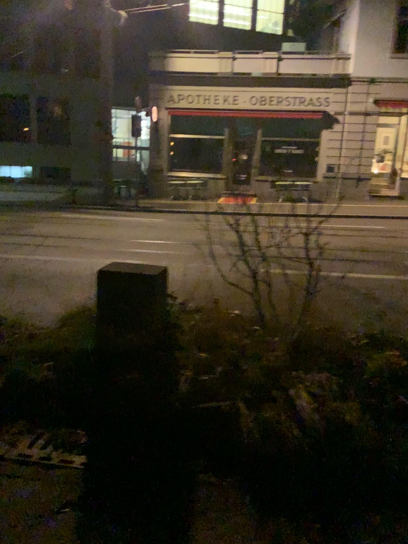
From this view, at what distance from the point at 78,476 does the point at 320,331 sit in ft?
5.59

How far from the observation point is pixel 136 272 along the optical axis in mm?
2947

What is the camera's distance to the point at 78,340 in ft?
9.83

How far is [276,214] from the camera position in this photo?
2.66 m

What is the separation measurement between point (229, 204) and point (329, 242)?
910mm

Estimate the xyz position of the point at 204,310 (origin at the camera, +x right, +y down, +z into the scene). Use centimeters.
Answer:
(1, 31, 316)

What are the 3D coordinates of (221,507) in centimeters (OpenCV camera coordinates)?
(8, 106, 198)

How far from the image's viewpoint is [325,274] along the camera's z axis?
2971 mm

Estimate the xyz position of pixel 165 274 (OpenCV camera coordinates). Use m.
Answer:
(-0.25, 0.05, 3.01)

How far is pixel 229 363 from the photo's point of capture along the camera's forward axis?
2.78 m

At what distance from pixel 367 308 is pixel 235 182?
1210 millimetres

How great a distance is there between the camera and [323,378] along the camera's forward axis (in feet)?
8.44

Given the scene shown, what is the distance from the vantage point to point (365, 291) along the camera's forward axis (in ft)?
9.81

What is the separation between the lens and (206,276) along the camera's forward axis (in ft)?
9.73

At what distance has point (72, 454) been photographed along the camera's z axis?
227 cm
